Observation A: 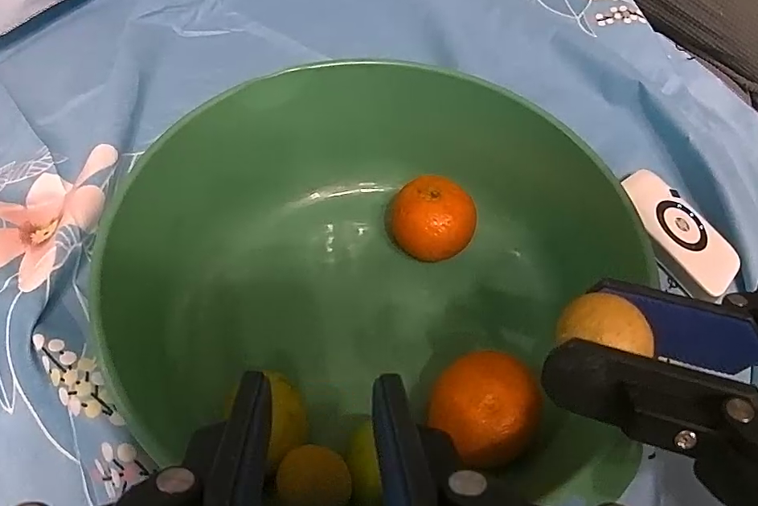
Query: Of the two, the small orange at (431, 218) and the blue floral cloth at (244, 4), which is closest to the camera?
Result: The small orange
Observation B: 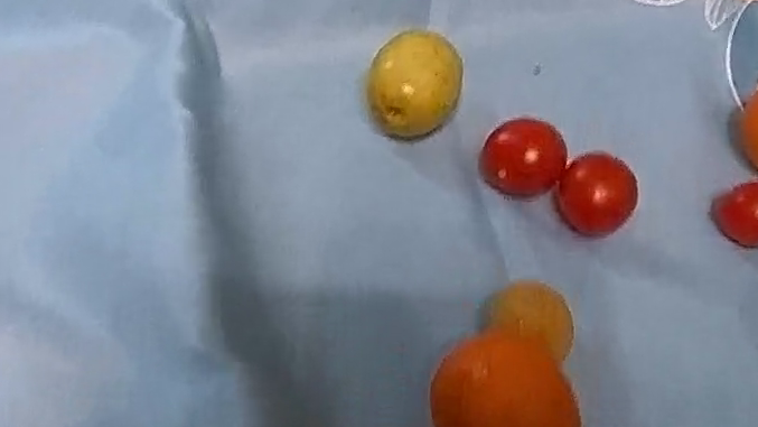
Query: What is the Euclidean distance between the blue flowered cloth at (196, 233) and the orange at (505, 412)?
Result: 9 cm
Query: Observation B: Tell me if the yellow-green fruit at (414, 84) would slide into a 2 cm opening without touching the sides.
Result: No
